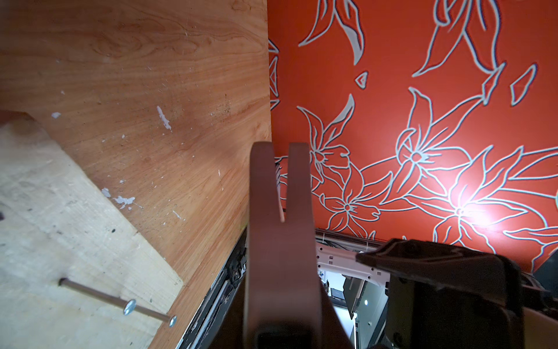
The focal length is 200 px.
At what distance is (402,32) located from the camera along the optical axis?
0.491 m

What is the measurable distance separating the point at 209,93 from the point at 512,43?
67.5 cm

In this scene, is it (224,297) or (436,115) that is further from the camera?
(436,115)

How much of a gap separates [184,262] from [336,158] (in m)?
0.548

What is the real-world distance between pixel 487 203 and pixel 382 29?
59.3 centimetres

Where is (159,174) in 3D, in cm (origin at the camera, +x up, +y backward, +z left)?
(-0.6, -22.5, 14.1)

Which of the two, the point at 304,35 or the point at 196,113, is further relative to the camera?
the point at 304,35

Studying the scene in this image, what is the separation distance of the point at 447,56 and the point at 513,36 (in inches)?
4.80

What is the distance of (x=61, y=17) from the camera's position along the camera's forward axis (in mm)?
133

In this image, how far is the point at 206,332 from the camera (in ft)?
1.190

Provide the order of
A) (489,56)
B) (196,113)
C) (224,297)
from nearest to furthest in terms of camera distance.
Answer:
(196,113), (224,297), (489,56)

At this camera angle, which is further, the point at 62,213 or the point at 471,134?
the point at 471,134

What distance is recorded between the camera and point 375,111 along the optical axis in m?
0.587

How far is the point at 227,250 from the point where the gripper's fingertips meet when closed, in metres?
0.355

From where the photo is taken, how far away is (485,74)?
482mm

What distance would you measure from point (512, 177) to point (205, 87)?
0.836 meters

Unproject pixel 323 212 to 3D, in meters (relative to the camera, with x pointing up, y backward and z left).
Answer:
(-0.167, -0.808, -0.168)

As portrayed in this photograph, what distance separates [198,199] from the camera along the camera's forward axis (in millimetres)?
297

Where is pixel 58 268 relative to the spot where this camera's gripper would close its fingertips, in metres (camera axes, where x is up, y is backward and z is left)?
(-0.004, -0.020, 0.132)

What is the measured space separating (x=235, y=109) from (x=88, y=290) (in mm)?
309

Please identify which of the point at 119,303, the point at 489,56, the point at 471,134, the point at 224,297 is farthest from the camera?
the point at 471,134

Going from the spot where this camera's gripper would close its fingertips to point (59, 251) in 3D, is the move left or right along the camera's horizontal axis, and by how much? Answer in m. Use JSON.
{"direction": "left", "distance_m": 0.131}

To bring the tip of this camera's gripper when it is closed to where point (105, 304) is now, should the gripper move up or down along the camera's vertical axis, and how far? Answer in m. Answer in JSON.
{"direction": "down", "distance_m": 0.044}

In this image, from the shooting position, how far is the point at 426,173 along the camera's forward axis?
0.620m

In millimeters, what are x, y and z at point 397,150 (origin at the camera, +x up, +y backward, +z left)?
(55, -616, -362)

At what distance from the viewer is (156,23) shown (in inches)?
7.85

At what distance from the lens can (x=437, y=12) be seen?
1.503 feet
